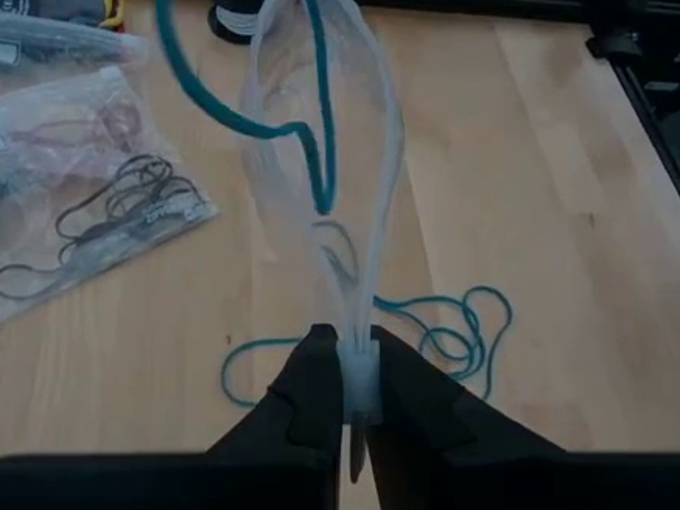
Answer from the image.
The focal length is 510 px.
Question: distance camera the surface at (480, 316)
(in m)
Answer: 0.362

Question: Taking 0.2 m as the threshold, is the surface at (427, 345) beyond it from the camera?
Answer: Yes.

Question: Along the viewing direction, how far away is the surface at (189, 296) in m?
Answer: 0.328

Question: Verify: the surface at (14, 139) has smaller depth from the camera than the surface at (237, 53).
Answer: Yes.

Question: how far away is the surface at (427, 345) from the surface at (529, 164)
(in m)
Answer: 0.203

